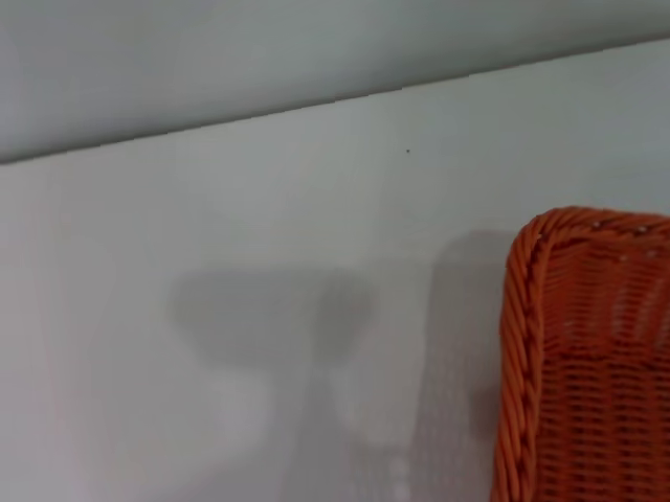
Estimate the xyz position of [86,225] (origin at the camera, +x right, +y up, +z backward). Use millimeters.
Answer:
(-136, 16, -362)

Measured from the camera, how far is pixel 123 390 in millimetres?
318

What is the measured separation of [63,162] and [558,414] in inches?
12.07

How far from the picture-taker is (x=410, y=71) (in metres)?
0.430

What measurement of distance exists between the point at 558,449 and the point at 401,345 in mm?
88

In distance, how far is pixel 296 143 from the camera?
0.389m

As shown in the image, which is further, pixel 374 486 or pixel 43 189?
pixel 43 189

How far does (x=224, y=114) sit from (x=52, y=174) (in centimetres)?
10.9

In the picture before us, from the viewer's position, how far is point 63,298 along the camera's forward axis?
1.115ft

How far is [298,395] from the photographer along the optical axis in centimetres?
32.1

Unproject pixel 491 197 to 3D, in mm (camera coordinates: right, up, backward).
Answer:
(96, 33, -375)

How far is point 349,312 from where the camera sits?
34.1 centimetres

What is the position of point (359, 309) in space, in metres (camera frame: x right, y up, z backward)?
(0.017, -0.030, -0.342)

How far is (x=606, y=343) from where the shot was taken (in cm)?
32.6

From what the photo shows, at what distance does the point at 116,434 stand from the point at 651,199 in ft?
1.057

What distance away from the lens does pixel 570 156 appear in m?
0.390

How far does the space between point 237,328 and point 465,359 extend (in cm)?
12.0

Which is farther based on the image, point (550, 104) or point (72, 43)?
point (550, 104)

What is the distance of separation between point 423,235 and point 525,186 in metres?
0.071

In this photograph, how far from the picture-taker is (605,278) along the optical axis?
0.975 feet

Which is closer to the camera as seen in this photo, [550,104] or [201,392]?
[201,392]
